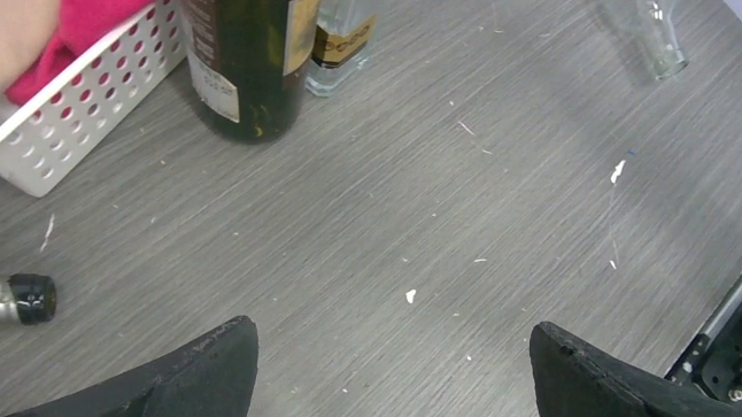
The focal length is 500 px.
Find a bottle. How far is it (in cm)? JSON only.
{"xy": [249, 30], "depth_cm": 24.5}
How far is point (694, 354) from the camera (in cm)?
42.5
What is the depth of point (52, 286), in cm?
27.8
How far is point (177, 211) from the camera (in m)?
0.336
